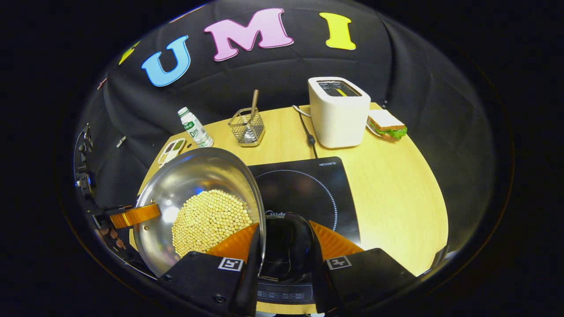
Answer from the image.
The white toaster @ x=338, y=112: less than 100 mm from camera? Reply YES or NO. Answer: NO.
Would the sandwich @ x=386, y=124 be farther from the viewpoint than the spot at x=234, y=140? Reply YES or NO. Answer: NO.
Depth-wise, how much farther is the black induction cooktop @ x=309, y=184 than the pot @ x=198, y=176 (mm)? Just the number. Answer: 58
